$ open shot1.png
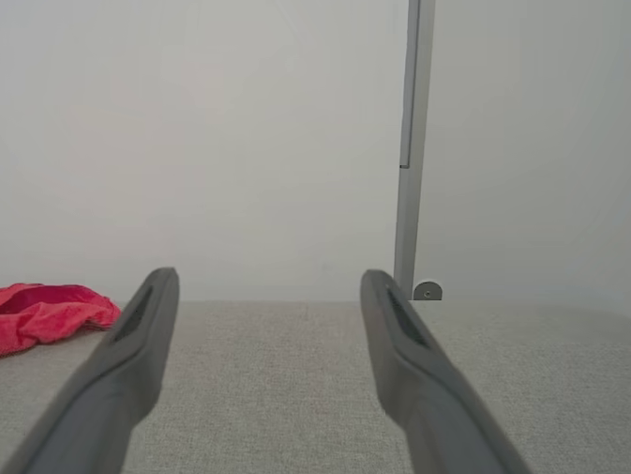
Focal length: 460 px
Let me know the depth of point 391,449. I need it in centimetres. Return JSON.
{"result_cm": 29.8}

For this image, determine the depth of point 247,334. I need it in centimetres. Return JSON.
{"result_cm": 40.8}

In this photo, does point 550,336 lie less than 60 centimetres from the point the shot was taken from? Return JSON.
{"result": true}

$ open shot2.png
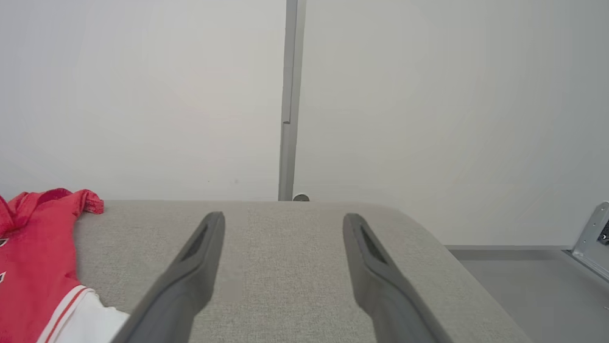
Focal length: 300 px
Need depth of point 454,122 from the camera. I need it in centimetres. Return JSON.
{"result_cm": 72.0}

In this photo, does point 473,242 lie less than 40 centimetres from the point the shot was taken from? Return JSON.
{"result": false}

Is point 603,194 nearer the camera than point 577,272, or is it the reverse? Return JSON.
{"result": "point 603,194"}

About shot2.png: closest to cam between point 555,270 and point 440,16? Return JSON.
{"result": "point 440,16"}

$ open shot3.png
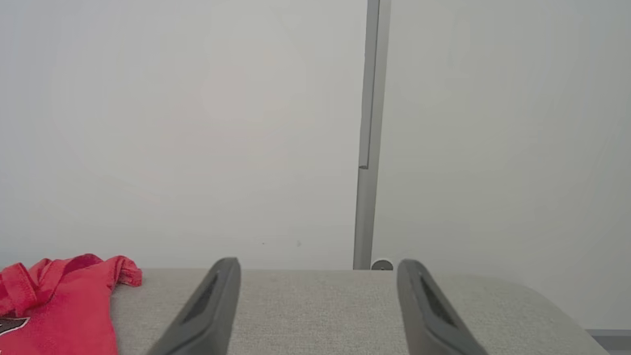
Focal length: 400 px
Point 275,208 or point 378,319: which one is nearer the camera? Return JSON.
{"result": "point 378,319"}

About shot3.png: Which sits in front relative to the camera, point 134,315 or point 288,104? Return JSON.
{"result": "point 134,315"}

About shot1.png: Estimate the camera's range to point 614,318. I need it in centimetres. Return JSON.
{"result_cm": 48.2}

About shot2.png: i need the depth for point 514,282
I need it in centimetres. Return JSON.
{"result_cm": 93.0}

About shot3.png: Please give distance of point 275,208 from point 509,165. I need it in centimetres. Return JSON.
{"result_cm": 41.2}

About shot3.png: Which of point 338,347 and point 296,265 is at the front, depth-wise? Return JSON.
{"result": "point 338,347"}

